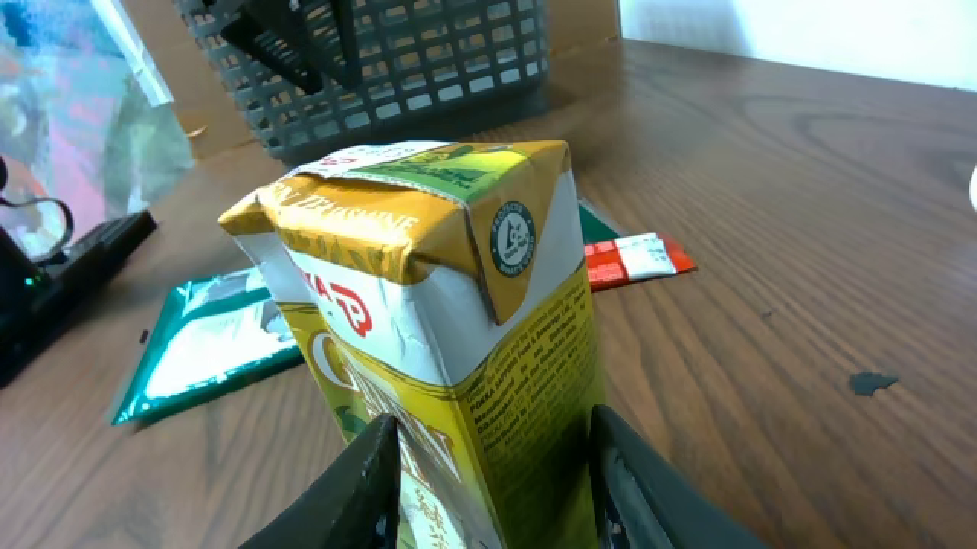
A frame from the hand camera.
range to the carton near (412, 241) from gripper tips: 54 mm
